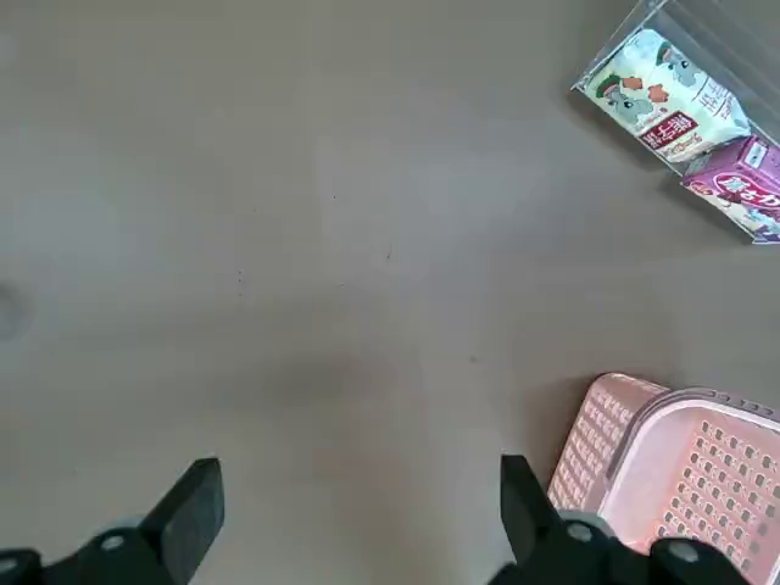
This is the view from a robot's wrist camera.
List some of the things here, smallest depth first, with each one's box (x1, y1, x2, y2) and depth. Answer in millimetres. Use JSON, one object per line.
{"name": "clear plastic container", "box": [572, 0, 780, 144], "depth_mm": 473}
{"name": "white snack bag", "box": [585, 29, 751, 163], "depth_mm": 481}
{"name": "purple snack box", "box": [682, 136, 780, 244], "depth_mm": 489}
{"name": "pink plastic basket", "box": [548, 374, 780, 585], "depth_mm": 634}

